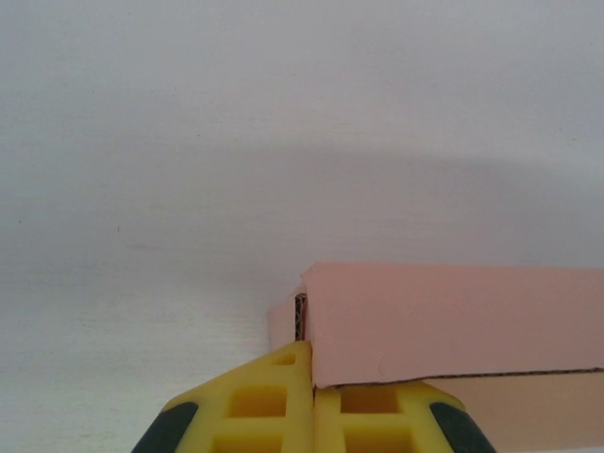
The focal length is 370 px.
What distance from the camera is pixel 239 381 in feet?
0.235

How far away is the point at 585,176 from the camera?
8.65 inches

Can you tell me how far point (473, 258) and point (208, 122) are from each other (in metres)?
0.160

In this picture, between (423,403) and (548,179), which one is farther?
(548,179)

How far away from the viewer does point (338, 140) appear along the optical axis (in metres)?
0.201

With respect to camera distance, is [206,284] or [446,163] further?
[446,163]

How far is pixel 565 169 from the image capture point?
0.219 m

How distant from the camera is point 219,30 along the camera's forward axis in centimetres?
20.1

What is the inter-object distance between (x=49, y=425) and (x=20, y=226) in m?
0.092

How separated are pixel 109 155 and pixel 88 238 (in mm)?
42

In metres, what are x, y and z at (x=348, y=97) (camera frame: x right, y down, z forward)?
(0.028, -0.072, 0.206)

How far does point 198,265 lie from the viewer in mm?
182

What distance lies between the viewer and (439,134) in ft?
0.690

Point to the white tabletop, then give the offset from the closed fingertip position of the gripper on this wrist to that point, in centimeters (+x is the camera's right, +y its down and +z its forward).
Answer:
[189, 113], offset (-5.9, -9.3, 9.9)

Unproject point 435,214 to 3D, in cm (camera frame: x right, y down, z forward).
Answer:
(7.5, -0.6, 20.2)

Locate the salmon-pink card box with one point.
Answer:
(453, 321)

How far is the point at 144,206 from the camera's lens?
0.183m

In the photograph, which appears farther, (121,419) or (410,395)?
(121,419)

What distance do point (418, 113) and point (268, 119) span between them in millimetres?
86
